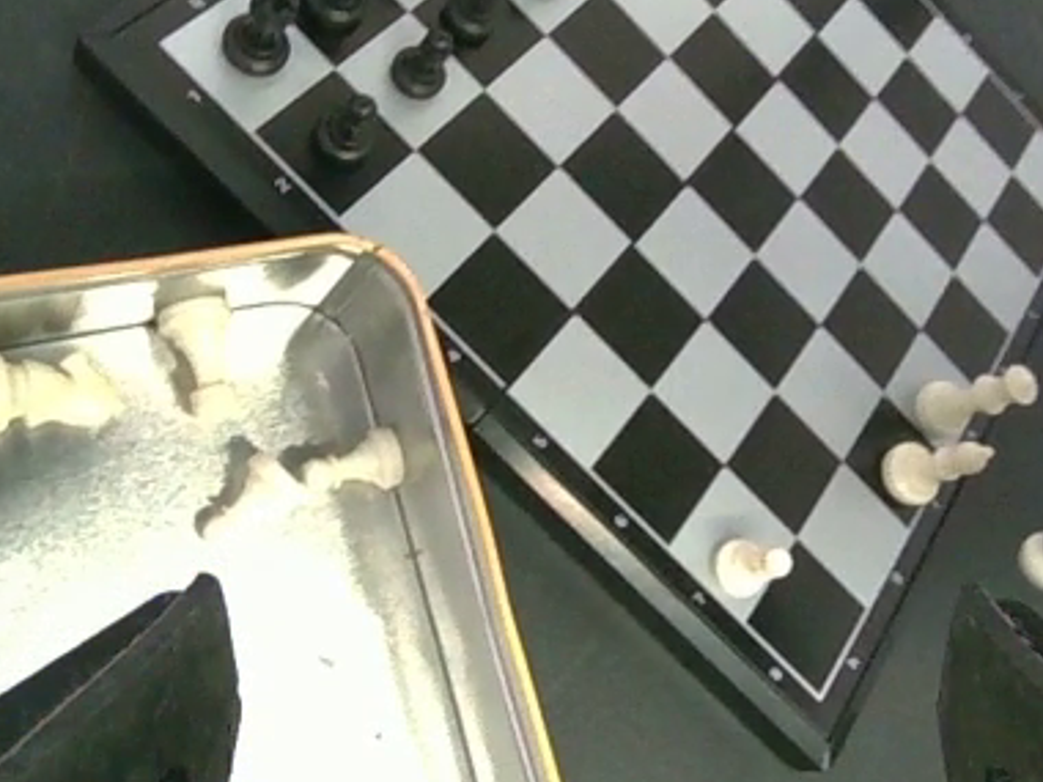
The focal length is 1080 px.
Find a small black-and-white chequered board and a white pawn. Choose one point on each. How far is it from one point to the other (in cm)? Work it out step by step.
Small black-and-white chequered board: at (725, 198), depth ~ 34.8 cm
White pawn: at (915, 473), depth ~ 33.7 cm
Offset in the image plane ~ 10.5 cm
Depth offset = 34.8 - 33.7 = 1.1 cm
Straight-line distance = sqrt(offset in the image plane**2 + depth offset**2) = sqrt(10.5**2 + 1.1**2) = 10.6 cm
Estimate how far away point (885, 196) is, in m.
0.38
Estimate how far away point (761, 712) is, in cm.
29.9
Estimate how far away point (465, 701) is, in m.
0.26
